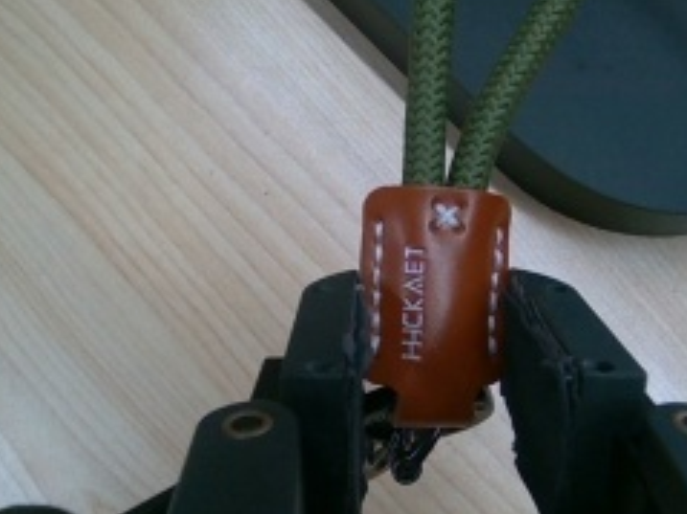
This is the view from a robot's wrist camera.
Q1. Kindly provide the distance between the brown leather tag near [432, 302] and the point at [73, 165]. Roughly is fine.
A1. ~198 millimetres

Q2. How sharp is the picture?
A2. The picture is slightly soft and grainy, but the lettering is still readable.

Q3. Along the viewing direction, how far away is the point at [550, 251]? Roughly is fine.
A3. ~219 millimetres

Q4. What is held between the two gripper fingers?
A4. a brown leather tag

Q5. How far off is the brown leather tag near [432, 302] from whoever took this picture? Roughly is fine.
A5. ~85 millimetres

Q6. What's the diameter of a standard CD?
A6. 12 cm

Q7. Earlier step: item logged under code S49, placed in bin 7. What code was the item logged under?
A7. S49

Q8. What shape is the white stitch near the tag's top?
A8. an X

